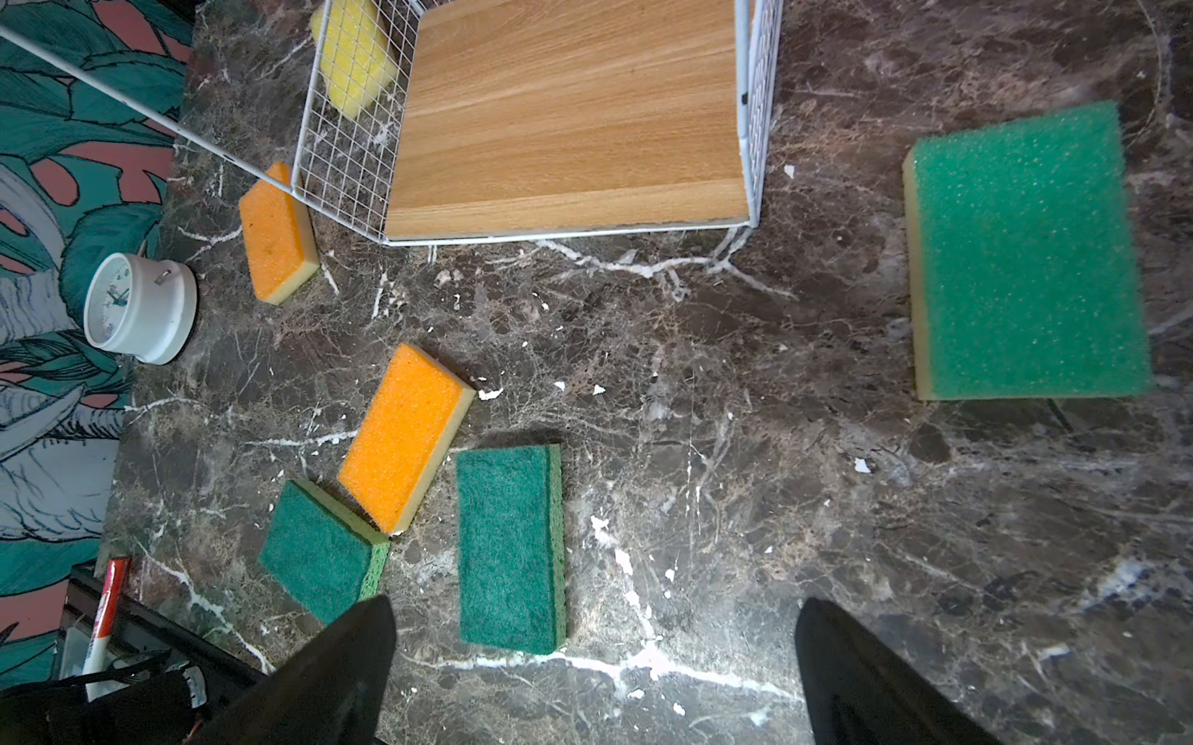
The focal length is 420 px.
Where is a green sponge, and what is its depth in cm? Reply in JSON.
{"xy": [1027, 258], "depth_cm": 18.3}
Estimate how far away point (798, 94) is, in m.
0.247
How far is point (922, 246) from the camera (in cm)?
20.1
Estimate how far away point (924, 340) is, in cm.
19.9
